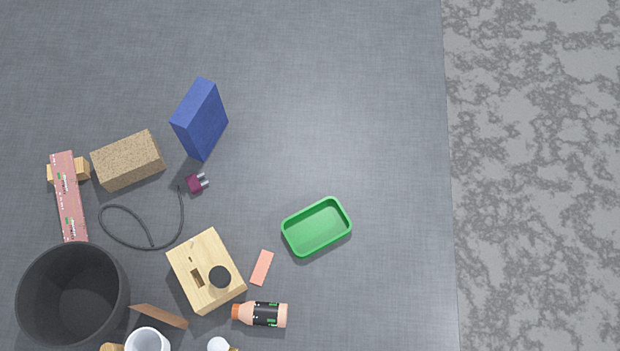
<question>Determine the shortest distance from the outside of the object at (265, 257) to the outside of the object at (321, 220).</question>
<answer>3.6 cm</answer>
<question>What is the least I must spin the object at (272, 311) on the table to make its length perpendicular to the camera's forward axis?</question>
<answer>5 degrees</answer>
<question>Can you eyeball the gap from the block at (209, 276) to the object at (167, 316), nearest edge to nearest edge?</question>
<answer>2.6 cm</answer>
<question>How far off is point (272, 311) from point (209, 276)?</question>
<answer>13.9 cm</answer>
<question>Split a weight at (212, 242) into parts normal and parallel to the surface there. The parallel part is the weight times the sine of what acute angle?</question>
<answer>0 degrees</answer>
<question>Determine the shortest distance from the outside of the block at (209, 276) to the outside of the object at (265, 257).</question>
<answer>0.9 cm</answer>
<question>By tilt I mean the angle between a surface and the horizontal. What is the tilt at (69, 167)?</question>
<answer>13 degrees</answer>
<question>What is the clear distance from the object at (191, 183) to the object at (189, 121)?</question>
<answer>2.9 cm</answer>
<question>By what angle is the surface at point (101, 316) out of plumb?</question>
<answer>90 degrees</answer>
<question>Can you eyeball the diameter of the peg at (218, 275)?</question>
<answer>3.9 cm</answer>
